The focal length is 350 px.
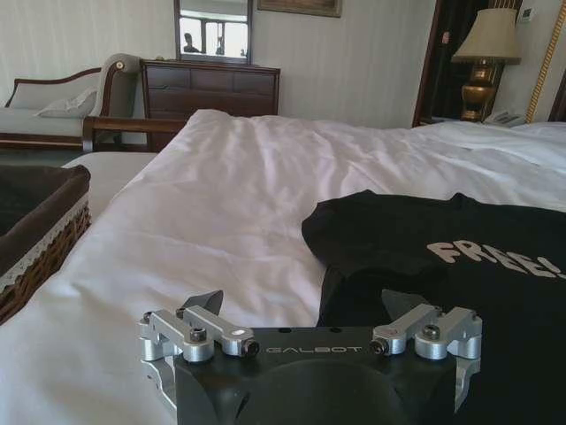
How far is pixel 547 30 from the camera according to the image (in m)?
2.166

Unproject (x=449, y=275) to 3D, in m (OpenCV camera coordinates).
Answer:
(0.173, 0.061, 0.364)

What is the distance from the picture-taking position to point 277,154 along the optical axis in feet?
2.896

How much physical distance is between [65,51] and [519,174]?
3613mm

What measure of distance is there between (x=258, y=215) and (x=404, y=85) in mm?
3635

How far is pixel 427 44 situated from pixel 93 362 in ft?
13.398

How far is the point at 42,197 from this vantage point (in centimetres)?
51.3

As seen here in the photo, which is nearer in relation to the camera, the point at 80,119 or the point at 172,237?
the point at 172,237

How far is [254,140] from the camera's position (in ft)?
3.398

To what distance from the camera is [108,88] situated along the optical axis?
8.501 ft

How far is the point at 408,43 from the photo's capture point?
3.488 meters

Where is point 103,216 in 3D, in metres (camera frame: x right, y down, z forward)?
(-0.215, -0.001, 0.412)

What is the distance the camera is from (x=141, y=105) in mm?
3131

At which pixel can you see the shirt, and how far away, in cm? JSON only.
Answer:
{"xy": [442, 256], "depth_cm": 40.7}

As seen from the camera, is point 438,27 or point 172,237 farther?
point 438,27

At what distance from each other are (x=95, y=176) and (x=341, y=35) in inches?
117.33

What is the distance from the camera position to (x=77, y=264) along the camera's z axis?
0.307 meters

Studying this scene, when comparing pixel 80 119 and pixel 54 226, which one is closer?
pixel 54 226
